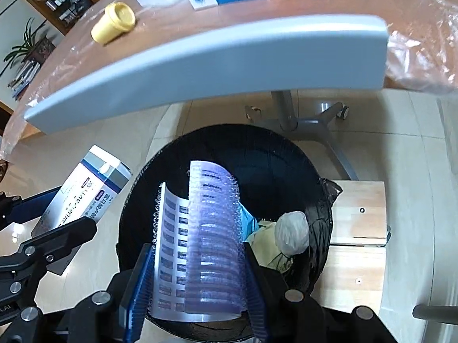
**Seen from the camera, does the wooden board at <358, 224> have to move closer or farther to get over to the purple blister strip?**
closer

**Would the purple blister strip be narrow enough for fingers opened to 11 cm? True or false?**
true

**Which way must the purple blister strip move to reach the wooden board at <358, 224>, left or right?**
right

